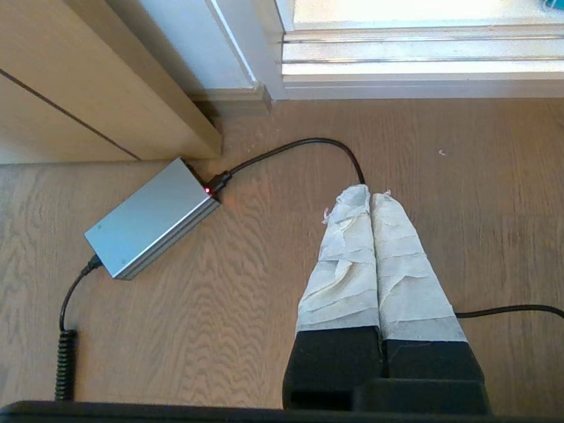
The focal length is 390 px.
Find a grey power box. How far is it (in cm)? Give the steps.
Position in the image: (171, 203)
Edges: (102, 261), (198, 180)
Span in pixels = sqrt((198 - 102)**2 + (261 - 180)**2) = 126 px
True span ~ 21.8 cm
Distance = focal length * true span / span in pixels = 390 * 21.8 / 126 = 67.5 cm
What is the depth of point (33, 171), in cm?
77.8
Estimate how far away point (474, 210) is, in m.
0.686
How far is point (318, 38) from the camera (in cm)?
71.1
